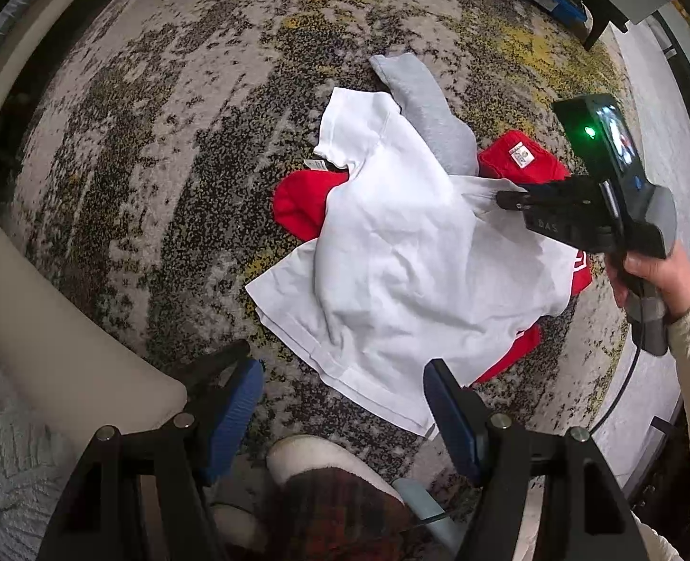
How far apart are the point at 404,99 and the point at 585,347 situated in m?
0.468

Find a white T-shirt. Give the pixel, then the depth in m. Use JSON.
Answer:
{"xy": [399, 268], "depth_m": 0.294}

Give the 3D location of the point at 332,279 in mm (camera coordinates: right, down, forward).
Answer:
(-12, -1, 304)

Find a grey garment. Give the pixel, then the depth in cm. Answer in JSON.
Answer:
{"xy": [427, 102], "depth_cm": 31.3}

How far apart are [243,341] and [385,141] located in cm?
28.3

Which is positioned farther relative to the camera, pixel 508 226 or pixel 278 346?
pixel 278 346

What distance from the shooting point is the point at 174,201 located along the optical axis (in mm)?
337

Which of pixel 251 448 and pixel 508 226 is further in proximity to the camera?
pixel 251 448

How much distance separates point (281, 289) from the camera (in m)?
0.324

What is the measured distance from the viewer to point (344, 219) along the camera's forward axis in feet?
0.955

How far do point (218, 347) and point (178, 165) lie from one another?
0.253 meters

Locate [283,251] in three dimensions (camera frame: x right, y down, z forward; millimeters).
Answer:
(-73, -34, 341)

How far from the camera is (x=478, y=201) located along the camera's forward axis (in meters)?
0.273

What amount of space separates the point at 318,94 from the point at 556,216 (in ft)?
1.065

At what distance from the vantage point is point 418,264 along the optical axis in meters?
0.285

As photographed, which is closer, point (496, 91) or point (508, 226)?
point (508, 226)

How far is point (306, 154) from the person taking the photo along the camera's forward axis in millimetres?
340

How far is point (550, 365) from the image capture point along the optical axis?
1.153 ft

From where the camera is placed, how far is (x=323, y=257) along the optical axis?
11.95 inches
